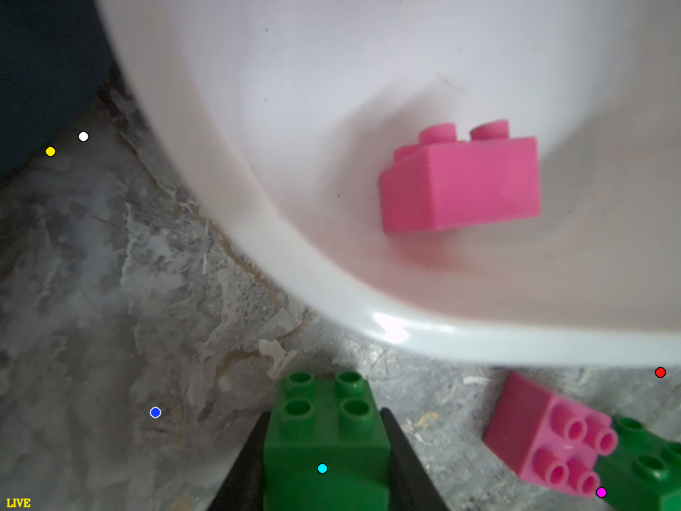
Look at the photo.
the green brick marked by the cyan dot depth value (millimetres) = 69
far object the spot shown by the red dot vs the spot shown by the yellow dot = spot shown by the red dot
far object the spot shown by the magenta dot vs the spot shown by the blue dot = spot shown by the magenta dot
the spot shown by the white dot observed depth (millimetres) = 79
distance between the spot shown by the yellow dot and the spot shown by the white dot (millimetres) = 10
